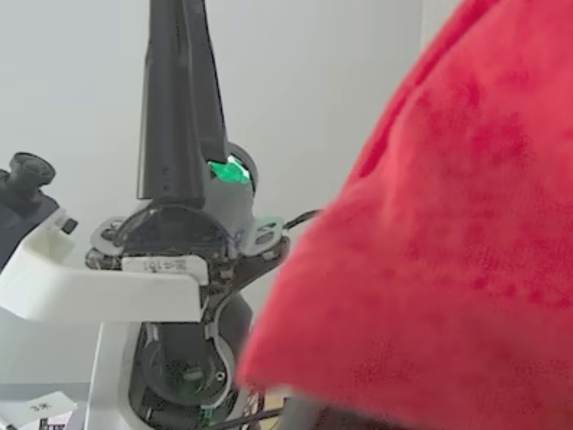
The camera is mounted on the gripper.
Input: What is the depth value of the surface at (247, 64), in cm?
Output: The camera is 70.2 cm from the surface at (247, 64).
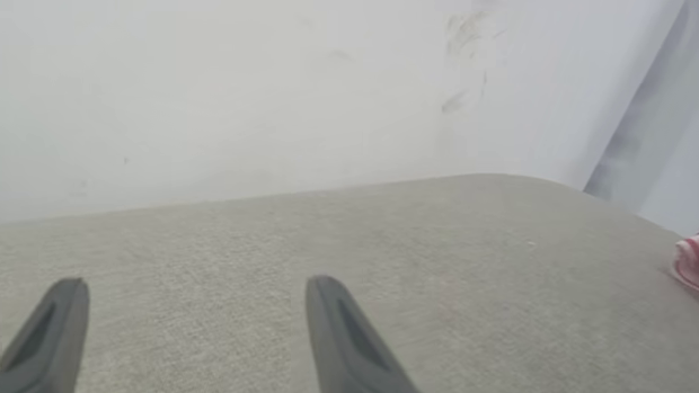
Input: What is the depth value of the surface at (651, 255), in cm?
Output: The camera is 45.0 cm from the surface at (651, 255).
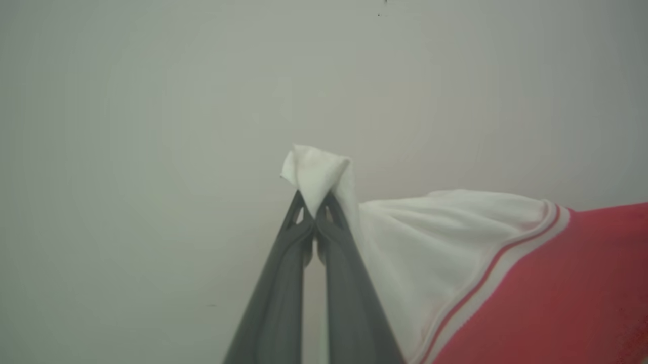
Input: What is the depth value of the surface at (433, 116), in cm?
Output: The camera is 38.3 cm from the surface at (433, 116).
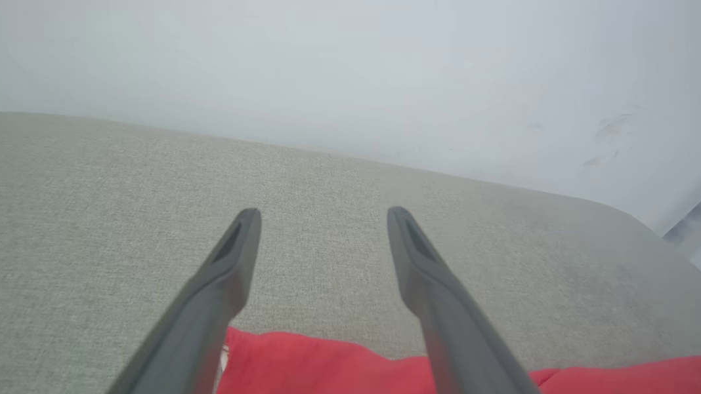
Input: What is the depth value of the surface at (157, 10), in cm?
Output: The camera is 45.6 cm from the surface at (157, 10).
